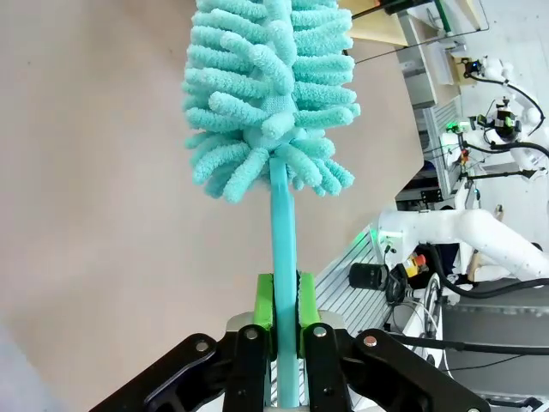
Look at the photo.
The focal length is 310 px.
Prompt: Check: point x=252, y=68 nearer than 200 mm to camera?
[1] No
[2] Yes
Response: [2]

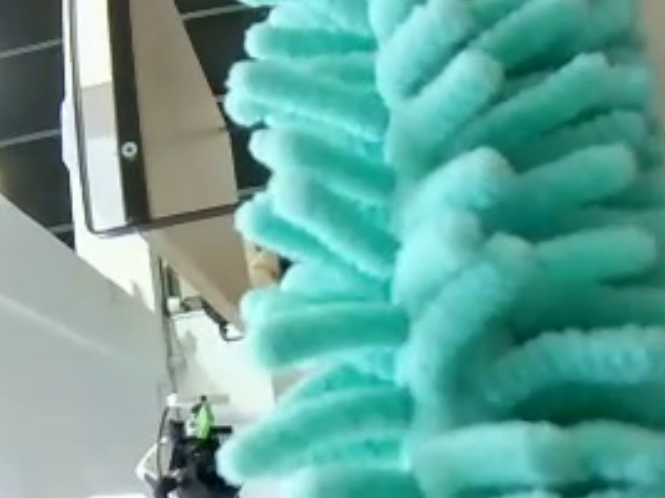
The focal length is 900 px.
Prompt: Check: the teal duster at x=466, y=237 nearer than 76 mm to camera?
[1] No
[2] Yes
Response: [1]

